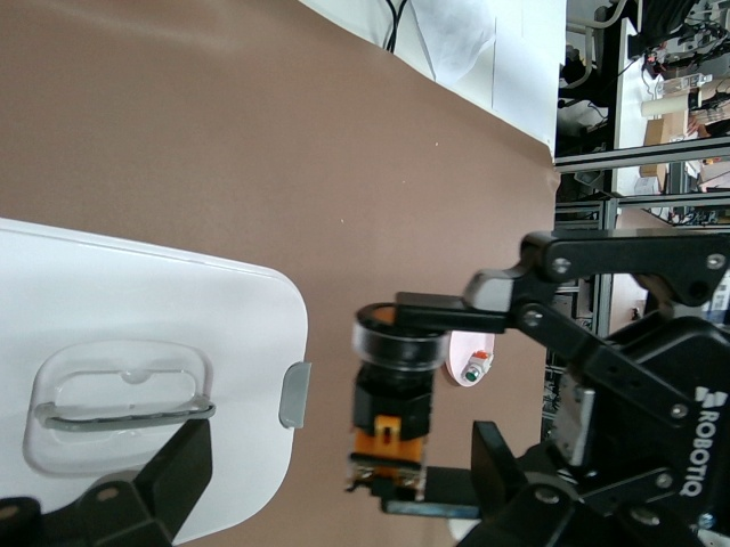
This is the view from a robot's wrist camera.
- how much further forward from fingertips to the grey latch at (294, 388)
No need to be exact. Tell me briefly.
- Looks like 26 centimeters.
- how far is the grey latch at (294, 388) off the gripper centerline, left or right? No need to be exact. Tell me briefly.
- Roughly 6 centimeters left for the grey latch at (294, 388).
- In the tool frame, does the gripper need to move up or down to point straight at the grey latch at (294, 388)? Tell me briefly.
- Go down.
